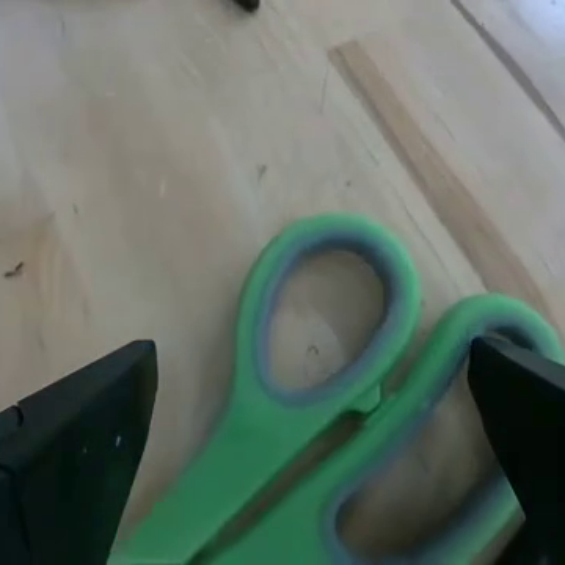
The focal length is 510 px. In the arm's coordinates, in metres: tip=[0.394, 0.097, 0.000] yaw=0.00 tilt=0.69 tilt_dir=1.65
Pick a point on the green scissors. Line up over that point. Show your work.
Green scissors: pixel (242, 432)
Where the gripper would land: (328, 369)
Error right in the picture ~ -0.018 m
Error up in the picture ~ -0.014 m
Picture right, in the arm's axes = (cos(yaw), sin(yaw)) = (cos(0.00), sin(0.00)) = (1.000, 0.000)
Picture up, in the arm's axes = (-sin(yaw), cos(yaw)) = (0.000, 1.000)
Move = error right * picture right + error up * picture up = -0.018 * (1.000, 0.000) + (-0.014) * (0.000, 1.000) = (-0.018, -0.014) m
Goal = tip + move = (0.394, 0.097) + (-0.018, -0.014) = (0.376, 0.083) m
Distance to move = sqrt((-0.018)**2 + (-0.014)**2) = 0.023 m
Lined up before the move (within 0.02 m)? 0.023 >= 0.02, so no
